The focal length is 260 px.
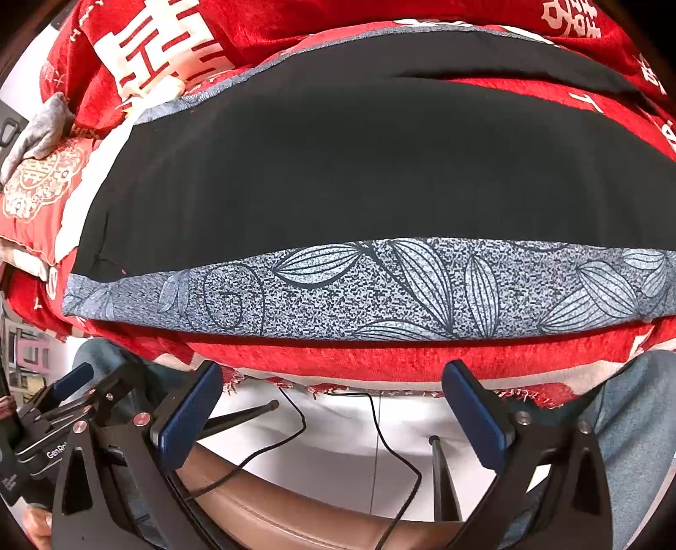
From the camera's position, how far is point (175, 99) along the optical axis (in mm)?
314

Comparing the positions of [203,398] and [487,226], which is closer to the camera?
[203,398]

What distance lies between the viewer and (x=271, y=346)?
20.2 centimetres

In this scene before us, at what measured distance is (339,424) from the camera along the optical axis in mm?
637

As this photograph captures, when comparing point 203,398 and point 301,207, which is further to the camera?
point 301,207

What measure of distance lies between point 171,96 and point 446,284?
0.615 metres

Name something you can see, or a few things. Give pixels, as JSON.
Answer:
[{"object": "brown seat", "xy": [274, 515]}]

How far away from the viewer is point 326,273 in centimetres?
14.9

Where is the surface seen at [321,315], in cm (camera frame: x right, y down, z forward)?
(-0.6, 1.6, 15.0)

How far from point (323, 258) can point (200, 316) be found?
0.108 meters

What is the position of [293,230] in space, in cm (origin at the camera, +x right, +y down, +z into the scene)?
(-2.4, -3.6, 15.9)

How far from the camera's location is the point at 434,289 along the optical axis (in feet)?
0.423

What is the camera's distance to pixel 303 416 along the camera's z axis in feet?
2.191

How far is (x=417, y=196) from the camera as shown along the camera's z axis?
136mm

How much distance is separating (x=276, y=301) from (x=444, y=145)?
0.143m

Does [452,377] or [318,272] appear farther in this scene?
[318,272]

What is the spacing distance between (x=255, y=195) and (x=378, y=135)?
92 millimetres

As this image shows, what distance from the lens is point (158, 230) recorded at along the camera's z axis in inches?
8.04
